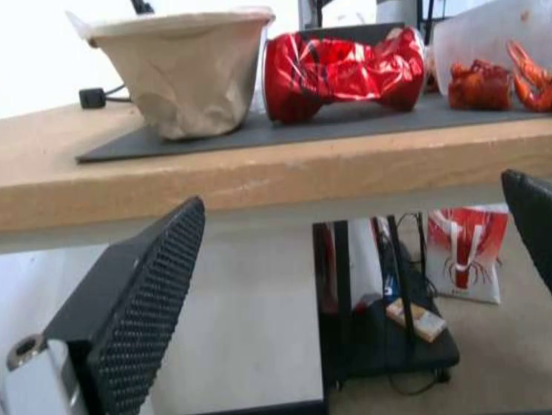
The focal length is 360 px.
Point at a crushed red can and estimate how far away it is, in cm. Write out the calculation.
Pixel: (311, 73)
Edge pixels: (263, 79), (424, 72)
Span in the image = sqrt((424 - 263)^2 + (79 - 72)^2) = 161 px
Real span: about 13.0 cm
Depth = focal length * real span / span in the image = 360 * 13.0 / 161 = 29.1 cm
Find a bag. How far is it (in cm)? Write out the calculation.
Pixel: (465, 236)
Edge pixels: (427, 248), (498, 254)
Span in the image = sqrt((498 - 427)^2 + (254 - 248)^2) = 71 px
Real span: about 26.5 cm
Depth = focal length * real span / span in the image = 360 * 26.5 / 71 = 134.4 cm
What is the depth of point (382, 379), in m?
1.160
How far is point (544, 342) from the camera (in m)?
1.249
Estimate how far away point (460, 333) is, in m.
1.310
